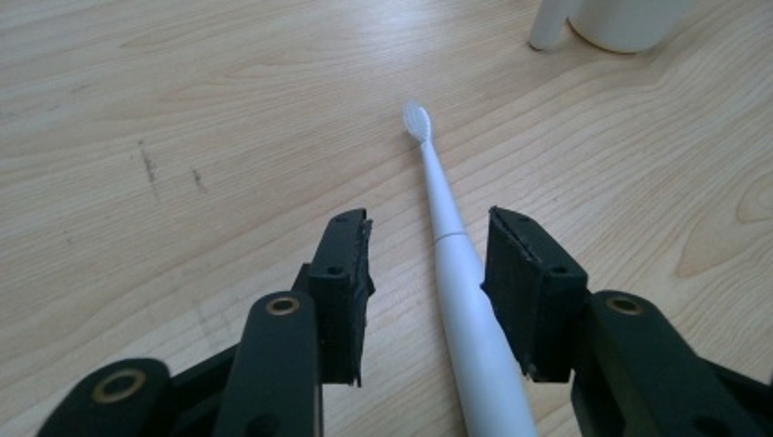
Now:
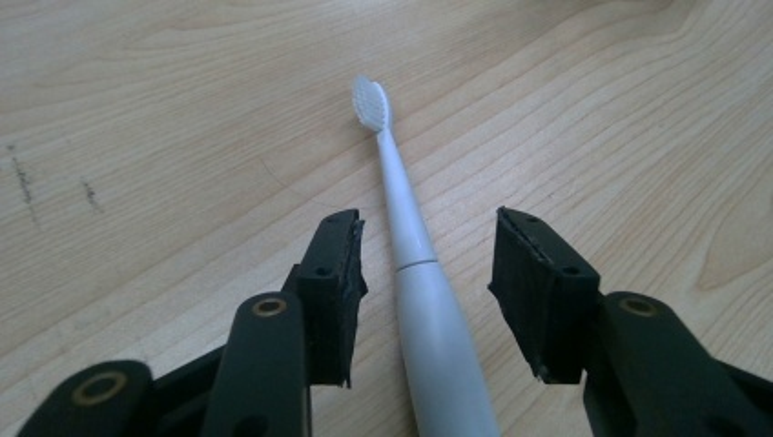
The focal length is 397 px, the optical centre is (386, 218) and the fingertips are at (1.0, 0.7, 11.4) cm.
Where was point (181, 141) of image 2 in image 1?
[267, 144]
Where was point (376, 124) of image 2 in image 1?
[421, 136]
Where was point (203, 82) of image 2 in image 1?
[285, 103]
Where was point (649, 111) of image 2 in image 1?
[635, 141]
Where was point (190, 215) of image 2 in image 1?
[273, 198]
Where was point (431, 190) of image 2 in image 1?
[460, 189]
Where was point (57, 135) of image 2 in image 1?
[174, 135]
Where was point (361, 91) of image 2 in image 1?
[411, 111]
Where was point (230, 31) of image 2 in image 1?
[306, 68]
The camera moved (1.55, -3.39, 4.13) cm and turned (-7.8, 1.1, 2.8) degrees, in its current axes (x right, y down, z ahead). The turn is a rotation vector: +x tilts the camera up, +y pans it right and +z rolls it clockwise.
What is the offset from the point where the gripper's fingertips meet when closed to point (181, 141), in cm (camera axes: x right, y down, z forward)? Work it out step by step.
Match in image 1: (267, 144)
Lens distortion: small
With the camera's turn undone = (267, 144) rotated by (7.8, -1.1, -2.8) degrees = (249, 92)
Shift in x = 249 - 181 = 68 px
Pixels from centre = 249 - 386 = -137 px
Depth = (focal length * move right - pixels from centre * move ahead) / shift = (397 * 1.55 - (-137) * 4.13) / 68 = (615.35 - (-565.81)) / 68 = 1181.16 / 68 = 17.4 cm
Right of the camera = (x - centre x) * depth / focal length = (181 - 386) * 17.4 / 397 = -9.0 cm
Down from the camera = (y - centre y) * depth / focal length = (141 - 218) * 17.4 / 397 = -3.4 cm
From the fingertips = (right, down, depth) - fingertips = (-9.0, -3.4, 17.4) - (1.0, 0.7, 11.4) = (-10.0, -4.1, 6.0) cm
Would the fingertips close on that exact spot? no
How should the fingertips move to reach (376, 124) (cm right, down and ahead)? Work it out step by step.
Match in image 1: (421, 136)
Lens distortion: small
With the camera's turn undone = (421, 136) rotated by (7.8, -1.1, -2.8) degrees = (409, 76)
Shift in y = 76 - 124 = -48 px
Pixels from centre = 76 - 218 = -142 px
Depth = (focal length * move down - pixels from centre * move ahead) / shift = (397 * (-3.39) - (-142) * 4.13) / (-48) = (-1345.83 - (-586.46)) / (-48) = -759.37 / (-48) = 15.8 cm
Right of the camera = (x - centre x) * depth / focal length = (376 - 386) * 15.8 / 397 = -0.4 cm
Down from the camera = (y - centre y) * depth / focal length = (124 - 218) * 15.8 / 397 = -3.7 cm
From the fingertips = (right, down, depth) - fingertips = (-0.4, -3.7, 15.8) - (1.0, 0.7, 11.4) = (-1.4, -4.4, 4.4) cm
Would the fingertips close on that exact spot? no
